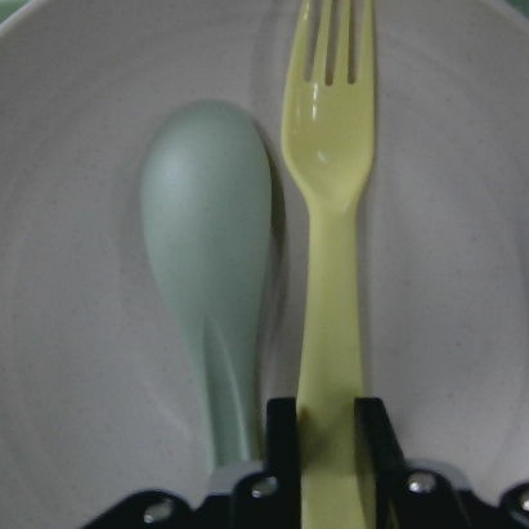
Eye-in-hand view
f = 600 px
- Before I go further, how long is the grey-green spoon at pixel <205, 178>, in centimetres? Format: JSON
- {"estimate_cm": 8.6}
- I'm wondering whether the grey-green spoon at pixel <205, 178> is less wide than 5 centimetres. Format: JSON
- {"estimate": true}
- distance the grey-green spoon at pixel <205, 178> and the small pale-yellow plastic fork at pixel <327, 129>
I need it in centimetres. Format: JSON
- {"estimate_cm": 3.6}
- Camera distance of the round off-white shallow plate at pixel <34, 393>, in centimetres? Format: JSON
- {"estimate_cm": 17.4}
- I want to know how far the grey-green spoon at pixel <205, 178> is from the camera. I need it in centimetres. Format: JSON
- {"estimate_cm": 15.4}
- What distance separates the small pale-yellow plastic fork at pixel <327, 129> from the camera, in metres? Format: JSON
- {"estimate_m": 0.162}
